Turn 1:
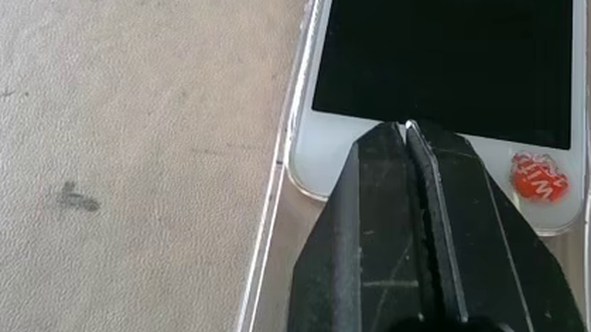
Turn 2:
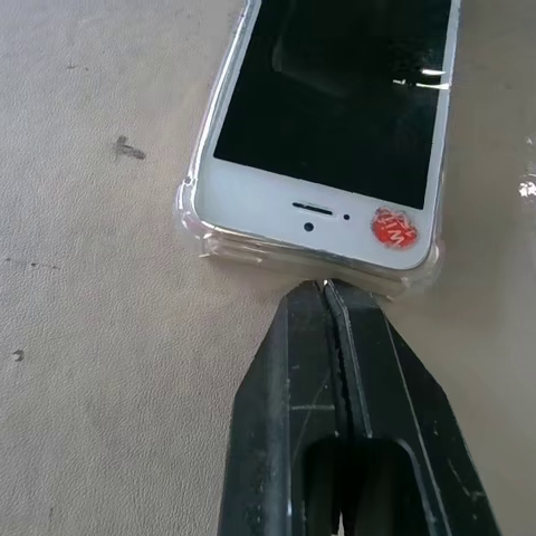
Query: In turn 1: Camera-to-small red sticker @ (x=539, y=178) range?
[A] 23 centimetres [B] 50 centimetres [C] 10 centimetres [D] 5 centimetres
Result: [C]
